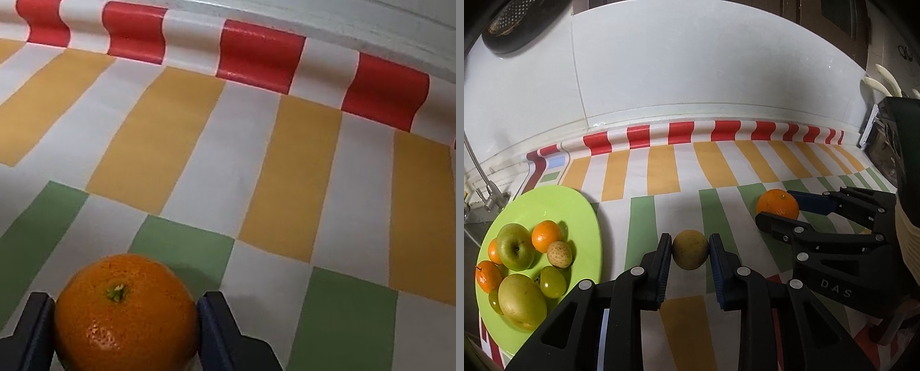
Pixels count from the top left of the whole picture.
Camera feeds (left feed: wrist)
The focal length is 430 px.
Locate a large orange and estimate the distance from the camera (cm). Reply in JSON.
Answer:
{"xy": [126, 335], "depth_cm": 9.8}

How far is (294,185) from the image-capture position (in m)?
0.195

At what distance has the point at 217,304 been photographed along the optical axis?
0.366ft

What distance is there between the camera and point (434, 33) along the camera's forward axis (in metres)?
0.215

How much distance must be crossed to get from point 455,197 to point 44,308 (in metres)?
0.200

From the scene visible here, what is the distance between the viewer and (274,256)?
0.546 ft

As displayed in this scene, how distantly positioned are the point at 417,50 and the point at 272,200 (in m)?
0.126

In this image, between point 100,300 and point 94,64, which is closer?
point 100,300

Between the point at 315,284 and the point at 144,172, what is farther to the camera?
the point at 144,172

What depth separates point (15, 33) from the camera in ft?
0.845

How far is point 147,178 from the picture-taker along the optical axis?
0.607 feet

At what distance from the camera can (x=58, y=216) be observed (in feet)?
0.539

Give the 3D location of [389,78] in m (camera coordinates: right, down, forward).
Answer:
(0.088, -0.056, 0.214)

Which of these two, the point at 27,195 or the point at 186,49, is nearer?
the point at 27,195

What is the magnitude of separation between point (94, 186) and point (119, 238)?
0.099 ft

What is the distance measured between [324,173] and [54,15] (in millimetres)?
183

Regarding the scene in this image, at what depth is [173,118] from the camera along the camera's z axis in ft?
0.711

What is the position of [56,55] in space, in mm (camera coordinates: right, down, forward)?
(-106, -84, 249)
